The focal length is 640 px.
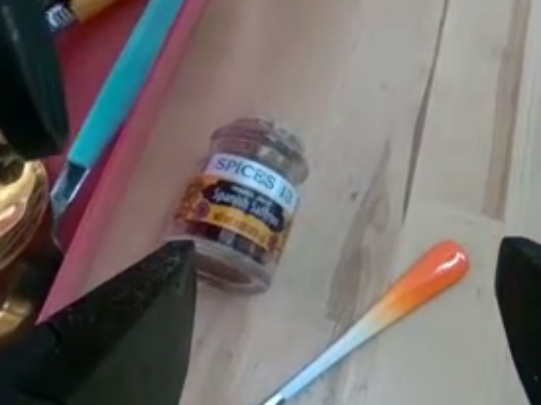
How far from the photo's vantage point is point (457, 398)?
247 mm

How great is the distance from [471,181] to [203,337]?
0.441 ft

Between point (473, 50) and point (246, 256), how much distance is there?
17.0 cm

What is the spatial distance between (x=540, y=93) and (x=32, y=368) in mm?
294

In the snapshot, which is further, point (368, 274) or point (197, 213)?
point (368, 274)

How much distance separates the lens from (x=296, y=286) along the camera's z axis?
0.251 metres

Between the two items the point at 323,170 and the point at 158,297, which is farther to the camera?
the point at 323,170

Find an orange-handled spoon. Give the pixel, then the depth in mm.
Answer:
[333,354], 242 mm

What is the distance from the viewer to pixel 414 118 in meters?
0.287

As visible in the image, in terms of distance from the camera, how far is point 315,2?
11.81 inches

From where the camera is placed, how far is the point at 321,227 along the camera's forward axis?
26.1 cm

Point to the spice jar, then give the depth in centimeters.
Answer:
[242, 203], 21.5 centimeters

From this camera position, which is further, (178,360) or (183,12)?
(183,12)

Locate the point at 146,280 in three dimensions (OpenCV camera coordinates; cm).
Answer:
(-1.7, 1.1, 8.9)

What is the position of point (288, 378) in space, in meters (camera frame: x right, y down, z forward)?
(0.007, 0.064, 0.239)

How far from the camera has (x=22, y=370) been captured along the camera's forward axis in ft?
0.214

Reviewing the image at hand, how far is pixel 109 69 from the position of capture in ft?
0.872

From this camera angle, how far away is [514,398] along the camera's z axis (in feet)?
0.822

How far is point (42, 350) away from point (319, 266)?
19.1 centimetres
